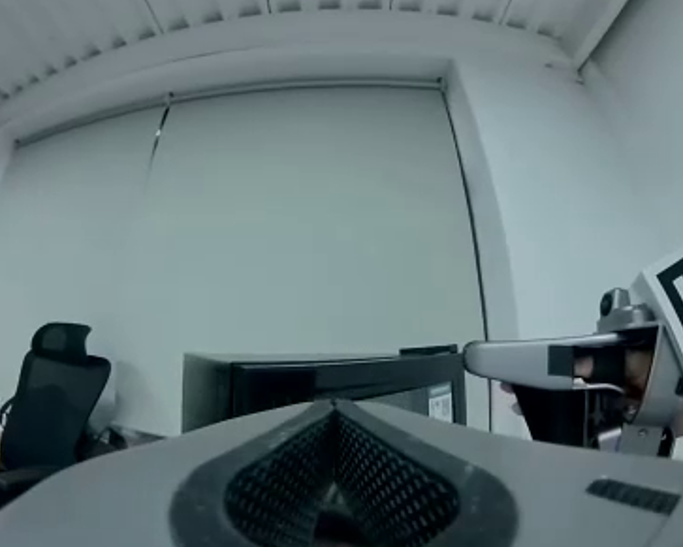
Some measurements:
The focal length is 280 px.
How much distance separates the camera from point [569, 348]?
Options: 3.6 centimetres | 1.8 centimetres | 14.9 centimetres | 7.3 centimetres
14.9 centimetres
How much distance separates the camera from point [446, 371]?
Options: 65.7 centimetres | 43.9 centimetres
43.9 centimetres
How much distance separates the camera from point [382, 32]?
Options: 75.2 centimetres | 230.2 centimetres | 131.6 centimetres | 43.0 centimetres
131.6 centimetres
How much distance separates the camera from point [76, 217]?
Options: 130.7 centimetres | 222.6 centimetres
130.7 centimetres
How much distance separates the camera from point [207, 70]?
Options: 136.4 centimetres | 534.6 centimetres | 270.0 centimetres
136.4 centimetres
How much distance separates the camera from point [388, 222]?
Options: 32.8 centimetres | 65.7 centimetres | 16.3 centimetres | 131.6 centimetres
131.6 centimetres
